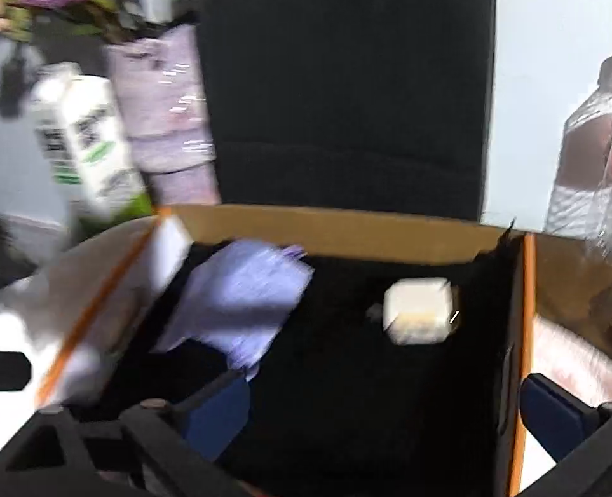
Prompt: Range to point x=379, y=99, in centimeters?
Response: 36.0 cm

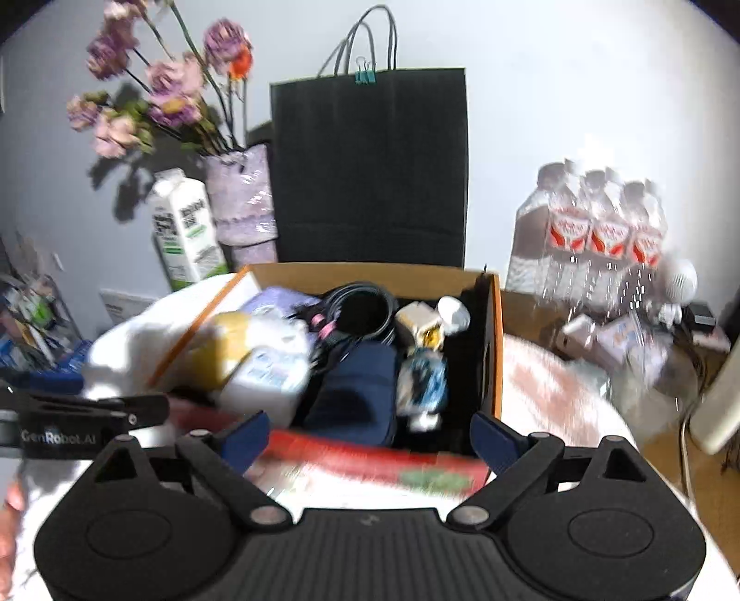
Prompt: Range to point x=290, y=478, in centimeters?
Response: 23.9 cm

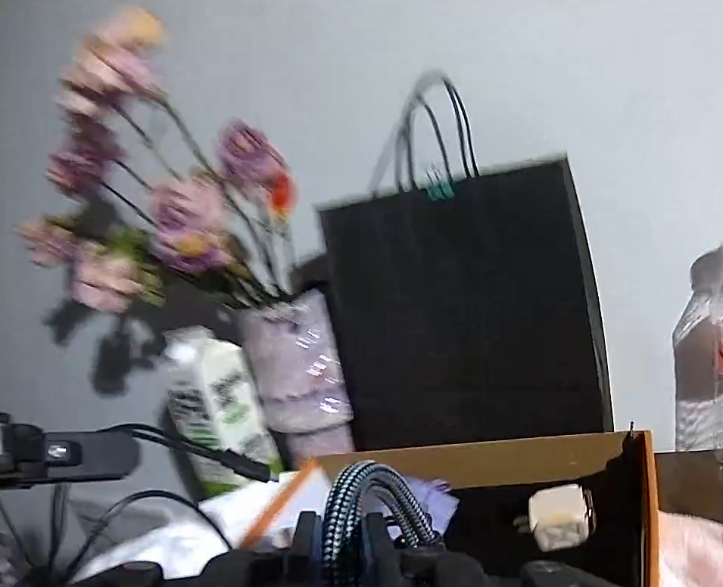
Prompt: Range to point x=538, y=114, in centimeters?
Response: 52.3 cm

